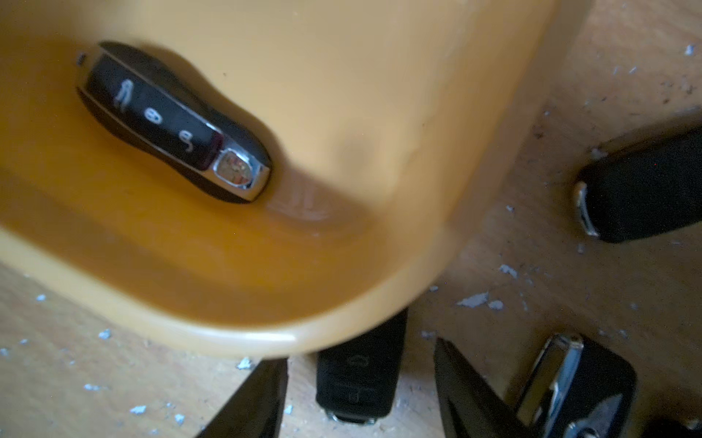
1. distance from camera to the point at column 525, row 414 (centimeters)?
About 10.2 cm from the camera.
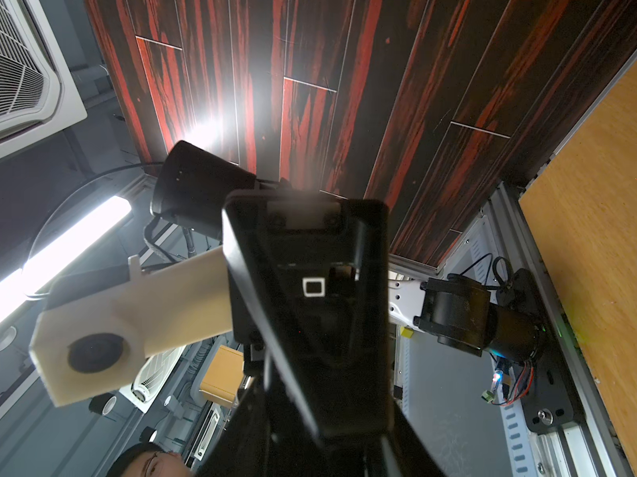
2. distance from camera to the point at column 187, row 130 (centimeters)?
About 68.3 cm from the camera.
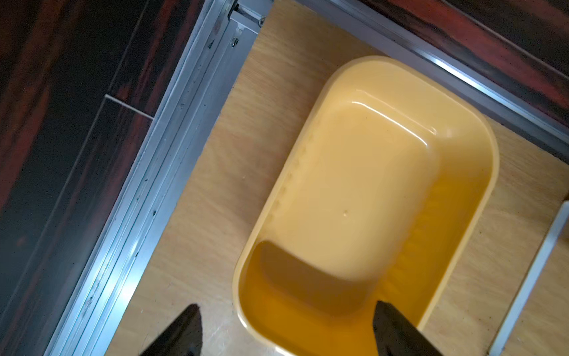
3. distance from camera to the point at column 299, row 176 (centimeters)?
About 25.1 cm from the camera.
